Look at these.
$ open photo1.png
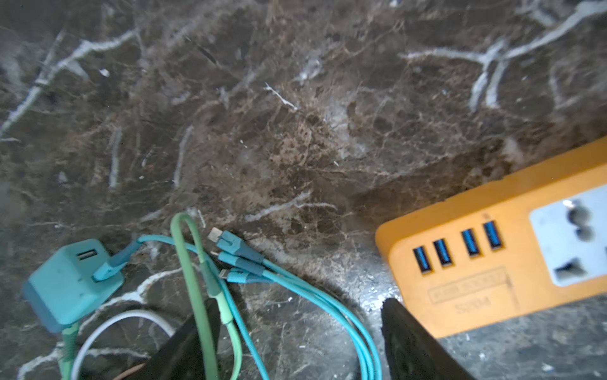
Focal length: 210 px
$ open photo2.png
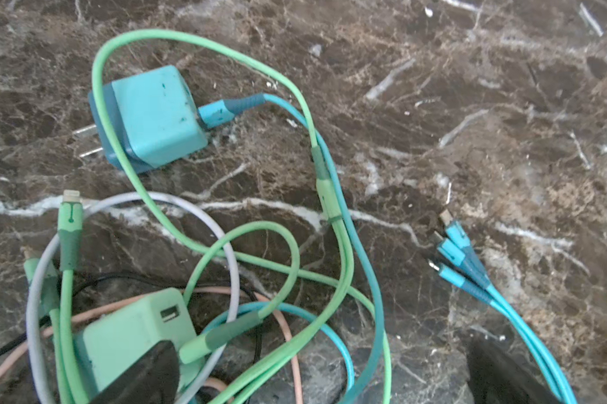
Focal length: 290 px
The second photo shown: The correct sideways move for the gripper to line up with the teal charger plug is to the left.
